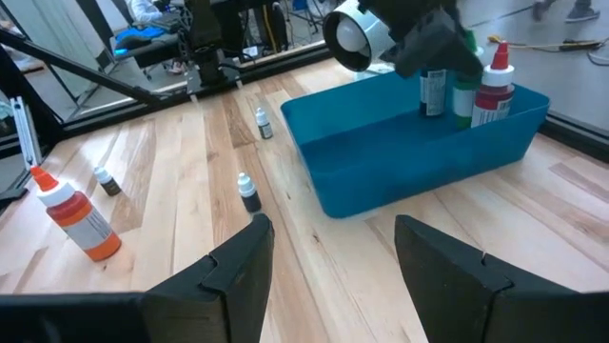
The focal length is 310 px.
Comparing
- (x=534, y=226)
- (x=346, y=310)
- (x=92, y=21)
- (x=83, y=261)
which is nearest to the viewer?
(x=346, y=310)

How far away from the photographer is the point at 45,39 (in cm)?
360.9

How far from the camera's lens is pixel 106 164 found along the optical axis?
538 millimetres

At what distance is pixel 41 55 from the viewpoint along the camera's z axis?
582 millimetres

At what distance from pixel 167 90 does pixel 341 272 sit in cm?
66.7

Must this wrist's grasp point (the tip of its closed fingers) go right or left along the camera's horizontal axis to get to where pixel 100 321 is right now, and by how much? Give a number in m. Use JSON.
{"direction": "left", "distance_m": 0.035}

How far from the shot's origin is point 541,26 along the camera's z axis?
10.116 feet

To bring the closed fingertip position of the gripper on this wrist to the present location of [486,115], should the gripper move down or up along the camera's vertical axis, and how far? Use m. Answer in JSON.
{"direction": "up", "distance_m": 0.080}

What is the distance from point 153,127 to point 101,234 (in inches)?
13.96

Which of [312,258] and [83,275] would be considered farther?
[83,275]

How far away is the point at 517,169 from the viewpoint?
331mm

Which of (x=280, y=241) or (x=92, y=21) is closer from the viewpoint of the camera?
(x=280, y=241)

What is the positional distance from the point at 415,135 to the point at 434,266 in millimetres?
366

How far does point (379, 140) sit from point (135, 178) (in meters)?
0.37

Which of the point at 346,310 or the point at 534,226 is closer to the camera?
the point at 346,310

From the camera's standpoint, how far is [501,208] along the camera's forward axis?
0.29 metres

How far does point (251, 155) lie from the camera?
462 mm

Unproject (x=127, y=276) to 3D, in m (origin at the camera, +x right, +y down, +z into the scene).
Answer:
(-0.185, 0.107, 0.317)

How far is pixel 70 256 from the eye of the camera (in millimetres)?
359

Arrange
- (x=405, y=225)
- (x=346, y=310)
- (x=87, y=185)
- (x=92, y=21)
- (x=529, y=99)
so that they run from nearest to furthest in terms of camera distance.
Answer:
1. (x=405, y=225)
2. (x=346, y=310)
3. (x=529, y=99)
4. (x=87, y=185)
5. (x=92, y=21)

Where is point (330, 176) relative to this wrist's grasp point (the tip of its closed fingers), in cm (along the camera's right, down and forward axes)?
(1.2, -1.5, 17.2)

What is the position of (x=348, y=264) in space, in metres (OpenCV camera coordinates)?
(0.039, 0.082, 0.278)

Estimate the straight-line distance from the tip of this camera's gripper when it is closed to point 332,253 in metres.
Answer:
0.19

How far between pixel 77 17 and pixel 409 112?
530.7 centimetres

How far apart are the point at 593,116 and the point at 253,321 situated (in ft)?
8.08

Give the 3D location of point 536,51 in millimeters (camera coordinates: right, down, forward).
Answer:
(2015, -1060, 2664)

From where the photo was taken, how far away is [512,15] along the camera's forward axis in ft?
11.62
